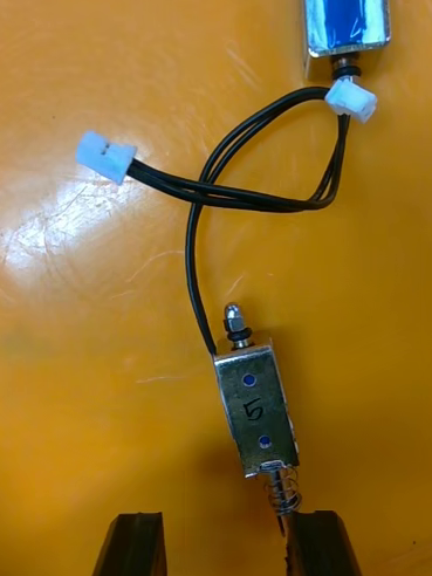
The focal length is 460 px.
Seen from the camera, the spot at pixel (46,117) lies at a depth of 11.2 cm.
From where the picture was taken, the spot at pixel (86,326) is about 11.8 cm away.
The estimated depth of the spot at pixel (345,322) from the camera is 11.3 cm.
The spot at pixel (77,488) lies at roughly 12.5 cm from the camera.
The distance from the camera to the spot at pixel (169,392) is 11.9 cm.
In camera coordinates, the spot at pixel (271,408) has a depth of 10.3 cm.
